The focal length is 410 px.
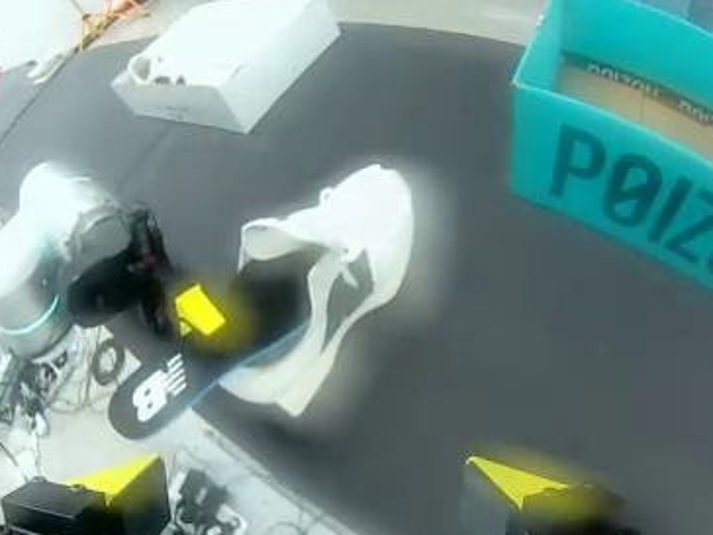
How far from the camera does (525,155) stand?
394 mm

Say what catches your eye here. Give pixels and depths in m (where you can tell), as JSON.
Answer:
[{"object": "shoe", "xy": [363, 249], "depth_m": 0.389}, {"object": "teal shoebox", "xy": [686, 193]}]

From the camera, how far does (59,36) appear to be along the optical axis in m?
3.151

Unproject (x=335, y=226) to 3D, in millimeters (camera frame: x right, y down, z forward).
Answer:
(-19, -38, 382)

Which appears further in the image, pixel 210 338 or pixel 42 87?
pixel 42 87

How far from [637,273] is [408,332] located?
0.870ft

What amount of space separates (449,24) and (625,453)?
227.2 centimetres

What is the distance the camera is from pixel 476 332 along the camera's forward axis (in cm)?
39.3

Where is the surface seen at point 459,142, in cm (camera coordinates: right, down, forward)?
(13.4, -16.3, 50.8)

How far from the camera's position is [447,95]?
0.554 meters

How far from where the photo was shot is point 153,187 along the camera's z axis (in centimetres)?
63.2

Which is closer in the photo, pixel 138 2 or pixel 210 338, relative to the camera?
pixel 210 338

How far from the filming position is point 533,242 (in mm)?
422

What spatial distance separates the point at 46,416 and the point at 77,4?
4380mm

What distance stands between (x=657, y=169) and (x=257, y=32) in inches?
24.08

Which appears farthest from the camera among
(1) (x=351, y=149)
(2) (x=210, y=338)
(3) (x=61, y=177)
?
(1) (x=351, y=149)

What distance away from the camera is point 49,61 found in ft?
4.313

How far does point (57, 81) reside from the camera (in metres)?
1.206
